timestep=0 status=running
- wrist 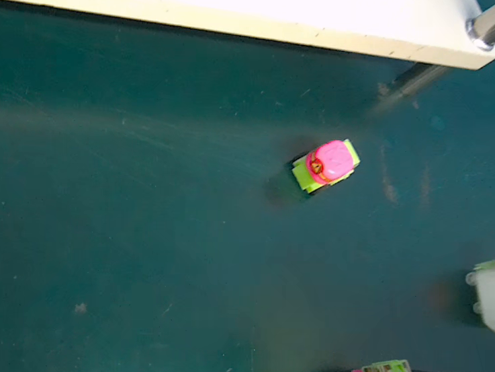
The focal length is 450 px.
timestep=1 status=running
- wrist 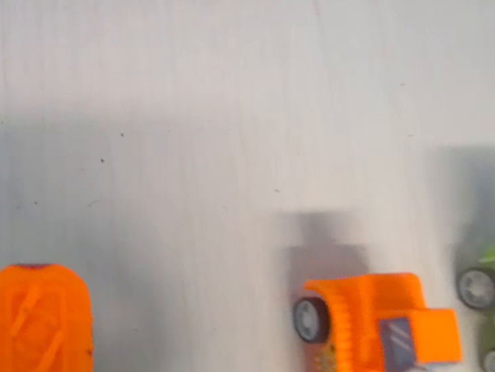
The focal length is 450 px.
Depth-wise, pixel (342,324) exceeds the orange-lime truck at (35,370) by 0.06 metres.
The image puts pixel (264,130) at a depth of 0.16 metres.
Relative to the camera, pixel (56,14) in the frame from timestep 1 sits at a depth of 0.14 metres.
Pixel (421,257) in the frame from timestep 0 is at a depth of 0.45 metres.
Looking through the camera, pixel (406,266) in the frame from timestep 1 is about 0.17 metres away.
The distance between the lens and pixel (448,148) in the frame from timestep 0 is 0.53 metres.
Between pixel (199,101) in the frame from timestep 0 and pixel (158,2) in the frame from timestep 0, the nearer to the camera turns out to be pixel (158,2) in the frame from timestep 0.
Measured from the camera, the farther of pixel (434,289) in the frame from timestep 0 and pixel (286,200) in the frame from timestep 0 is pixel (434,289) in the frame from timestep 0.
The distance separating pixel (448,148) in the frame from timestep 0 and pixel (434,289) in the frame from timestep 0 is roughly 0.15 metres.
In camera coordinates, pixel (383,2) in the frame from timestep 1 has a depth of 0.20 metres.
